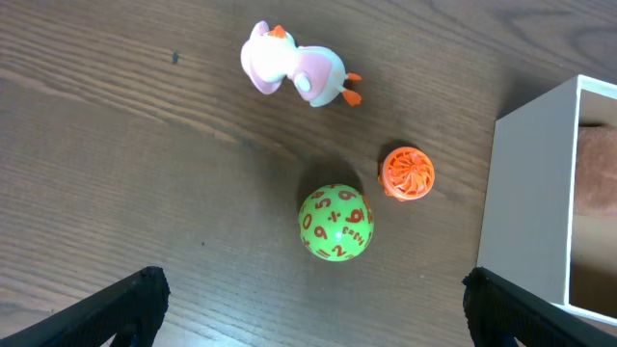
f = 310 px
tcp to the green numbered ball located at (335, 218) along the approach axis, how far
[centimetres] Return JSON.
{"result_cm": 13}
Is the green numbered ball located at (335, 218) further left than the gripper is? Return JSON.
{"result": false}
